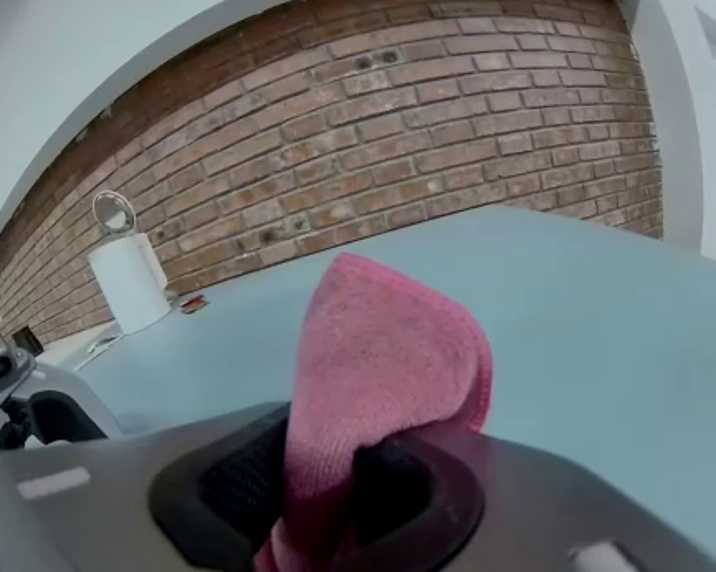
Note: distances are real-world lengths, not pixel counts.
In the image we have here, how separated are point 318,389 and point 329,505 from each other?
43mm

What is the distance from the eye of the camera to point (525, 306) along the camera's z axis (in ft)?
0.702

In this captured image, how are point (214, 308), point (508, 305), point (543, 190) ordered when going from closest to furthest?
point (508, 305) < point (214, 308) < point (543, 190)

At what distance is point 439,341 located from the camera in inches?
3.72

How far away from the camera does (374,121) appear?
0.553 m

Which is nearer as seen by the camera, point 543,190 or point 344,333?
point 344,333

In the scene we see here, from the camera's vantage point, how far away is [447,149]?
58.0cm

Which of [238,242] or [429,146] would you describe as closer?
[429,146]

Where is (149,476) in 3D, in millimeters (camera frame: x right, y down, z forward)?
(-48, 47, 39)

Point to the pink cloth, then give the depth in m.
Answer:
(377, 362), 0.088 m

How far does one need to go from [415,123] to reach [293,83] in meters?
0.325

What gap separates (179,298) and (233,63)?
69.9 centimetres

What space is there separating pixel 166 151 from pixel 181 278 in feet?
1.297

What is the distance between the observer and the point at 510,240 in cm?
36.8

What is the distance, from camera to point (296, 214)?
0.624m

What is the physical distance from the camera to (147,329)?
1.458ft

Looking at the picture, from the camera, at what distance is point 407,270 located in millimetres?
371

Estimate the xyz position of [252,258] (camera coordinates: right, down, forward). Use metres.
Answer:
(-0.297, -0.077, 0.659)
